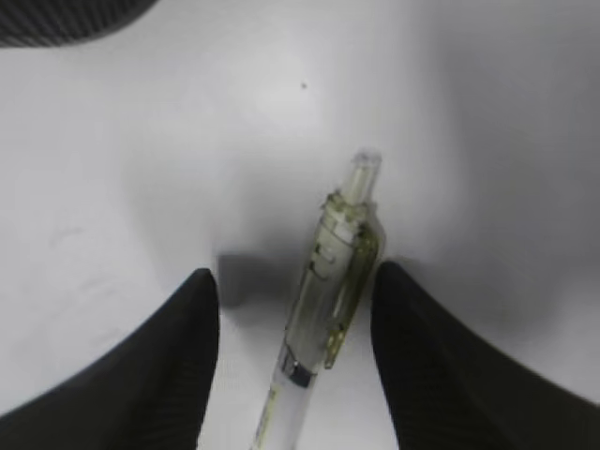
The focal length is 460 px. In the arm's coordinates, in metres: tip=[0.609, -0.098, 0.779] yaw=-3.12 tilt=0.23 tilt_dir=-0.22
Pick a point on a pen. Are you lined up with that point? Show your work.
Pen: at (330, 282)
Spot straight below the gripper: (297, 304)
Error right in the picture ≈ 0.009 m
Error up in the picture ≈ 0.011 m
Picture right, in the arm's axes = (cos(yaw), sin(yaw)) = (cos(-3.12), sin(-3.12)) = (-1.000, -0.022)
Picture up, in the arm's axes = (-sin(yaw), cos(yaw)) = (0.022, -1.000)
Move = error right × picture right + error up × picture up = 0.009 × (-1.000, -0.022) + 0.011 × (0.022, -1.000) = (-0.009, -0.011) m
Target = tip + move = (0.609, -0.098) + (-0.009, -0.011) = (0.600, -0.109) m
Distance to move = √((-0.009)² + (-0.011)²) = 0.014 m
Lined up (within 0.02 m)? 0.014 < 0.02, so yes
